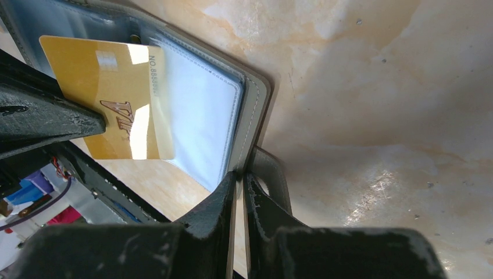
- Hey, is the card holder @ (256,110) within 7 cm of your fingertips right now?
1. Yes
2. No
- 1
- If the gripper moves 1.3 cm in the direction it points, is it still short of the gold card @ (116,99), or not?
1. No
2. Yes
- 2
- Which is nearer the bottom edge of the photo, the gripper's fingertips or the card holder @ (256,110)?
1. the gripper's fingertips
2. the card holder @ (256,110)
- 1
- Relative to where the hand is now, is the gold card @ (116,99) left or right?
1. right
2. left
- 2
